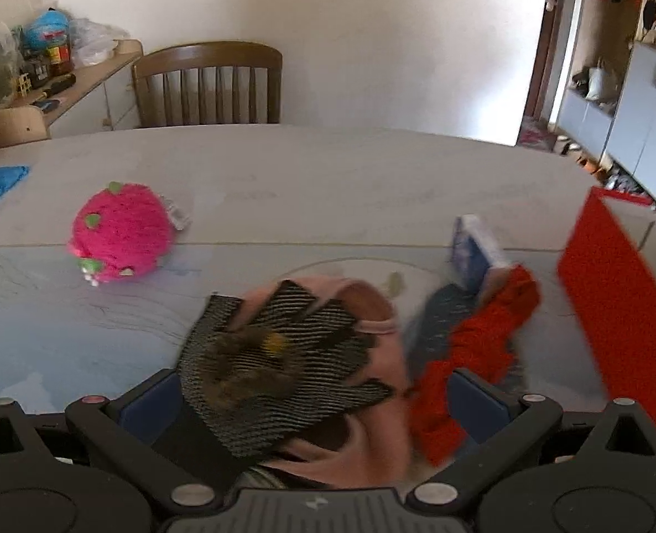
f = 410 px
How far off is the table near (319, 166) from the surface at (154, 240)?
=> 10.4 in.
How far off is the surface at (203, 1) from the surface at (556, 246)?
=> 45.6 in.
How far off is the surface at (416, 311) from the surface at (510, 304)?
=> 3.3 in.
How far off is the surface at (459, 6) from the surface at (40, 156)?
=> 47.6 in.
Does the camera see the surface at (416, 311) from a shorter distance than the table near (319, 166)? Write 1 for yes and 0 for no.
=> 1
